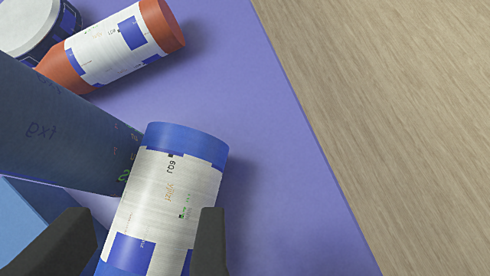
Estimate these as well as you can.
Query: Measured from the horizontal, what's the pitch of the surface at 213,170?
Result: About 74 degrees
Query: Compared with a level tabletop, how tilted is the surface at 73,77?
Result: About 64 degrees
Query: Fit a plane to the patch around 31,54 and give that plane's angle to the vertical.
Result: About 2 degrees
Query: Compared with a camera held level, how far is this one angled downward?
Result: About 65 degrees
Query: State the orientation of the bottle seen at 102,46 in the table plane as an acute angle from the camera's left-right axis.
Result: About 19 degrees
